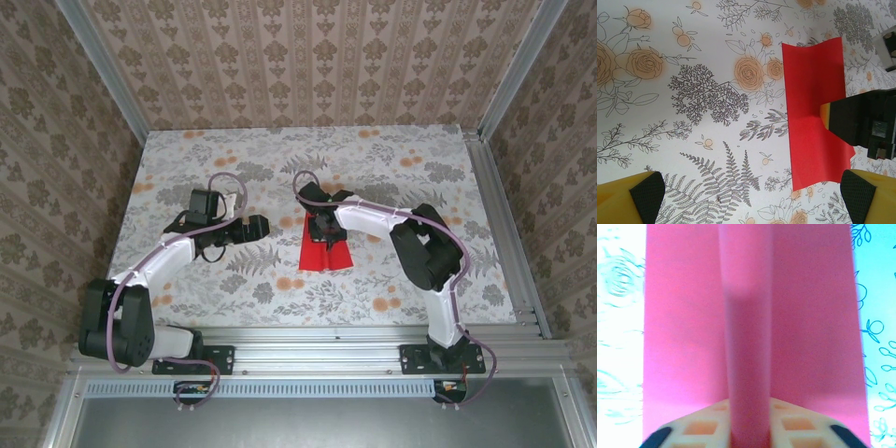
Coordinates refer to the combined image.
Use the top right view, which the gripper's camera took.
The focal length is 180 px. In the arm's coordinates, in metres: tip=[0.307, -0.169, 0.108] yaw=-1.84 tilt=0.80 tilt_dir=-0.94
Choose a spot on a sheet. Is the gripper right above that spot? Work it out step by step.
Sheet: pixel (812, 93)
Going straight down, the gripper lands at: (698, 161)
Offset right in the picture ≈ 0.162 m
Offset up in the picture ≈ 0.083 m
Picture right, in the arm's axes = (cos(yaw), sin(yaw)) = (cos(-1.84), sin(-1.84)) = (-0.266, -0.964)
Picture up, in the arm's axes = (-sin(yaw), cos(yaw)) = (0.964, -0.266)
Move = offset right × picture right + offset up × picture up = 0.162 × (-0.266, -0.964) + 0.083 × (0.964, -0.266) = (0.037, -0.178) m
Goal = tip + move = (0.307, -0.169) + (0.037, -0.178) = (0.344, -0.347) m
Distance to move = √(0.037² + (-0.178)²) = 0.182 m
Lined up (within 0.02 m)? 0.182 ≥ 0.02, so no
